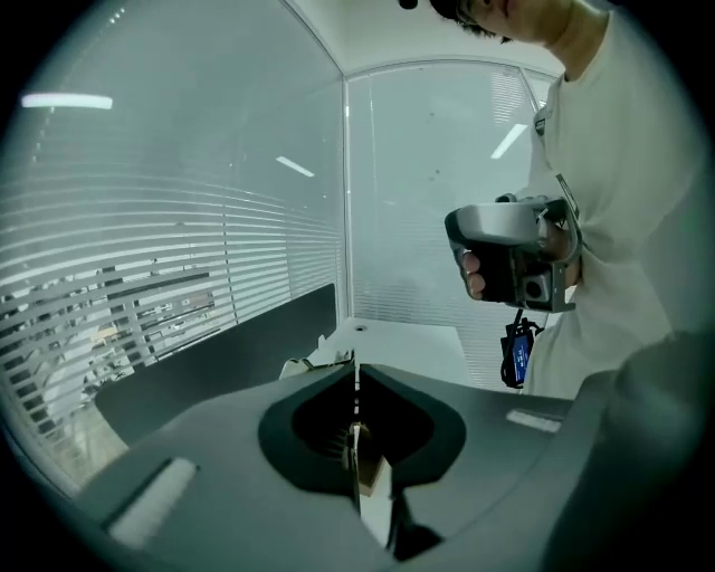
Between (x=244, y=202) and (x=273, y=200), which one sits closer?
(x=244, y=202)

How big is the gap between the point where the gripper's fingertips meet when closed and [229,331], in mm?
346

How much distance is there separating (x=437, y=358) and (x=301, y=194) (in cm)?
79.0

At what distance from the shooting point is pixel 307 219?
2.002 ft

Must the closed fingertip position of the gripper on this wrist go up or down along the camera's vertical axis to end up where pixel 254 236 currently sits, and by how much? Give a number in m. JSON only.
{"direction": "up", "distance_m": 0.177}

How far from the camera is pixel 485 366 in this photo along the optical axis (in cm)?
78.0

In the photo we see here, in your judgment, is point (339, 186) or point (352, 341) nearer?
point (352, 341)

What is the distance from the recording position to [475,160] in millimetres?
632

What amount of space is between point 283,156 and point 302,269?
39.5 cm

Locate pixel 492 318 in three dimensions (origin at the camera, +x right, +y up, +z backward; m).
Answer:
(0.700, -0.187, -0.735)

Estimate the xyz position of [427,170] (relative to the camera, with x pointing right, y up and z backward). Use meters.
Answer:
(0.353, 0.575, -0.728)

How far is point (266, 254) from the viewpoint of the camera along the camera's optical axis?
1.444 feet

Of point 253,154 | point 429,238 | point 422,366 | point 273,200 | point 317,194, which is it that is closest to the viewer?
point 253,154

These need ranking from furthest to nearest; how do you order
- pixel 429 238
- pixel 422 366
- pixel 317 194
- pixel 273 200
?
pixel 429 238 → pixel 317 194 → pixel 422 366 → pixel 273 200

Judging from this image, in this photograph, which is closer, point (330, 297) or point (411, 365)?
point (411, 365)

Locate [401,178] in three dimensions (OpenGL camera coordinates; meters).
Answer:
(0.227, 0.547, -0.780)

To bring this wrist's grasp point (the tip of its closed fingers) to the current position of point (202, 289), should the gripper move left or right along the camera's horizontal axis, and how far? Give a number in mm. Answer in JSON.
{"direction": "left", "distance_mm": 325}

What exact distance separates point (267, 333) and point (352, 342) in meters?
0.397

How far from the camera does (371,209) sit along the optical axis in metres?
0.867

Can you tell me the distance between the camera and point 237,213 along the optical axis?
1.112 ft

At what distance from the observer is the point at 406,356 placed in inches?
23.42

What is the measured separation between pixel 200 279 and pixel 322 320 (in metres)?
0.470

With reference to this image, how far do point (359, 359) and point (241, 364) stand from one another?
394 mm

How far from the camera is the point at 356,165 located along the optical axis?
0.838m

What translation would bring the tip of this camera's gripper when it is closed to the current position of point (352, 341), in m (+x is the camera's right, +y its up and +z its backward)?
(-0.032, -0.206, -0.615)

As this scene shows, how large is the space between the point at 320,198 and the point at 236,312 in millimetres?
564

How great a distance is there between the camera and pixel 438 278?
2.654 ft
